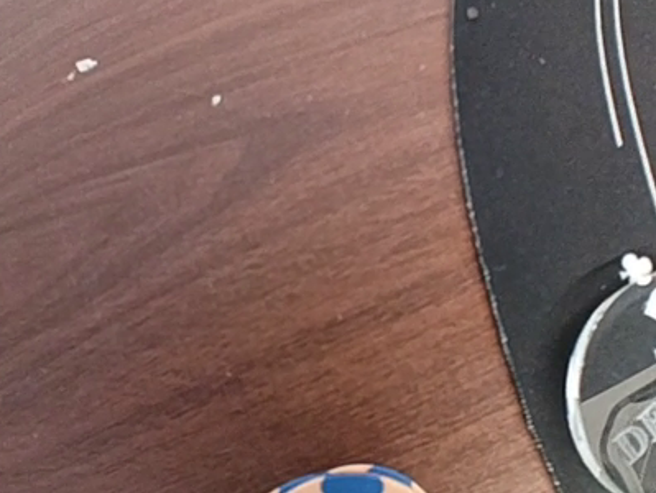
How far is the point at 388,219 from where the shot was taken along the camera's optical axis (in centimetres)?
14.3

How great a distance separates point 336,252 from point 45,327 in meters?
0.088

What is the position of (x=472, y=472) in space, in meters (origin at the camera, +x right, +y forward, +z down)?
(0.035, 0.122, 0.054)

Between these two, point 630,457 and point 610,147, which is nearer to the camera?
point 630,457

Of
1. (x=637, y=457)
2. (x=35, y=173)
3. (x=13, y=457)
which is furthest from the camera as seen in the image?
(x=35, y=173)

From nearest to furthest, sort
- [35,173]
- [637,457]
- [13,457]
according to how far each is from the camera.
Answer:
[637,457], [13,457], [35,173]

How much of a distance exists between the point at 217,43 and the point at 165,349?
0.096m

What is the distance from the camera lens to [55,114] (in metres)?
0.169

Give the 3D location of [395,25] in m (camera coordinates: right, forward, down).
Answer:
(0.020, 0.160, -0.068)

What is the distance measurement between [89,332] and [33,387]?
0.025 m

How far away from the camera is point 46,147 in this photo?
16.5cm

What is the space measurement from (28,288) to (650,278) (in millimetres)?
175

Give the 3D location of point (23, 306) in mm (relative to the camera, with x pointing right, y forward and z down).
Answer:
(-92, 150, 17)

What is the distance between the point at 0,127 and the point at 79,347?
90mm

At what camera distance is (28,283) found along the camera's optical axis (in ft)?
0.499

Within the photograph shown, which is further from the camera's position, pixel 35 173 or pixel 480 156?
pixel 35 173

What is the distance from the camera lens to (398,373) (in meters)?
0.131

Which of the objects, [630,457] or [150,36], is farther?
[150,36]

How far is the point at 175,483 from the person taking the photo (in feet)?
0.427

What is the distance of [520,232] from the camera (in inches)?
5.32

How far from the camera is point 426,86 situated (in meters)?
0.152

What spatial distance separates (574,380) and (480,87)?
8.3 cm

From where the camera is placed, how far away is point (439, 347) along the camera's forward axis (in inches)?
5.19
